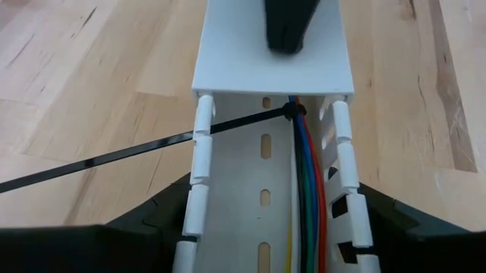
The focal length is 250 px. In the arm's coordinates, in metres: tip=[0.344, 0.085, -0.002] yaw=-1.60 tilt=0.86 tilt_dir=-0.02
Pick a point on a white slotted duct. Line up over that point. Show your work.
White slotted duct: pixel (265, 189)
Going straight down, the gripper lands at: (266, 190)
Error right in the picture ≈ -0.001 m
Error up in the picture ≈ 0.001 m
Picture right, in the arm's axes = (cos(yaw), sin(yaw)) = (cos(-1.60), sin(-1.60)) = (-0.029, -1.000)
Picture up, in the arm's axes = (-sin(yaw), cos(yaw)) = (1.000, -0.029)
Move = error right · picture right + error up · picture up = -0.001 · (-0.029, -1.000) + 0.001 · (1.000, -0.029) = (0.001, 0.001) m
Target = tip + move = (0.344, 0.085) + (0.001, 0.001) = (0.345, 0.086) m
Length of the move = √(0.001² + 0.001²) = 0.001 m
Lined up to begin with (within 0.02 m)? 0.001 < 0.02, so yes
